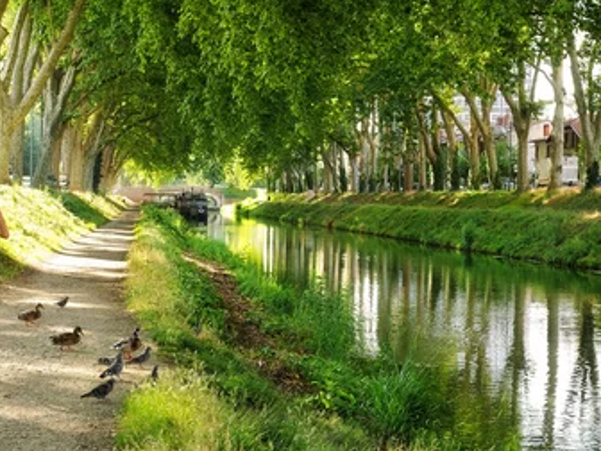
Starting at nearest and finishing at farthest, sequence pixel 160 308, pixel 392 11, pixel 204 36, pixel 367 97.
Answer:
pixel 160 308
pixel 392 11
pixel 204 36
pixel 367 97

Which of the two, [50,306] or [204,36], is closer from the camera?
[50,306]

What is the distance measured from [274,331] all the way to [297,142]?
2775 cm

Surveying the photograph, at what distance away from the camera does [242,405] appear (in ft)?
30.7

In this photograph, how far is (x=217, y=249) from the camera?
33.0m

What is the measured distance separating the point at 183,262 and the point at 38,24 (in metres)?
15.2

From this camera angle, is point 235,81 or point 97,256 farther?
point 235,81

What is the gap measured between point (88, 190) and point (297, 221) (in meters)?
15.5

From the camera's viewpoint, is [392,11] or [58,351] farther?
[392,11]

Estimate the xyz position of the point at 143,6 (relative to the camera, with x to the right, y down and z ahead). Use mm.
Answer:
(-4307, -6029, 30266)

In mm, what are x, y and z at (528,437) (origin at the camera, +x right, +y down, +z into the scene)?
(2467, 2294, 12028)

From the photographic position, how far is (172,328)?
42.4ft

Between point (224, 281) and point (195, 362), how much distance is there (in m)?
14.3

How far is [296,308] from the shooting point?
1968 cm

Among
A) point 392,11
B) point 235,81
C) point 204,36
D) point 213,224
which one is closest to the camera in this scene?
point 392,11

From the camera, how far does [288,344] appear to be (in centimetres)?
1634

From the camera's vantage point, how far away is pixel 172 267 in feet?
68.3

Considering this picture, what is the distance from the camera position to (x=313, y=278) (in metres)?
27.2

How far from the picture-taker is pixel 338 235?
57.0 meters

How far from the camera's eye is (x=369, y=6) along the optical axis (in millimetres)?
22035

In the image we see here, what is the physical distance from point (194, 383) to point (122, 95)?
155 feet

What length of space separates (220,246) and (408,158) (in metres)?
33.6

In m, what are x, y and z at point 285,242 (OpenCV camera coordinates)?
(-0.70, 0.78, 50.50)
